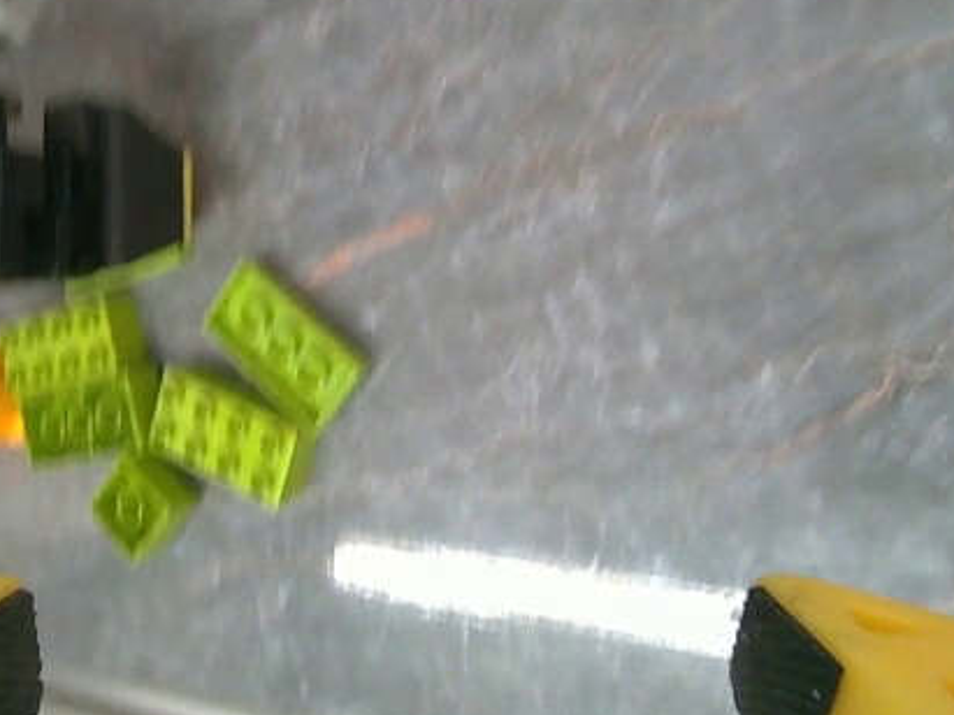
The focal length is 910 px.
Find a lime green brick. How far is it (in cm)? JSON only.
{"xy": [142, 507], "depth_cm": 36.1}
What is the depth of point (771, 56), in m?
0.273
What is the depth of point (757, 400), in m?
0.278
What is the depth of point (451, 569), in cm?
32.6
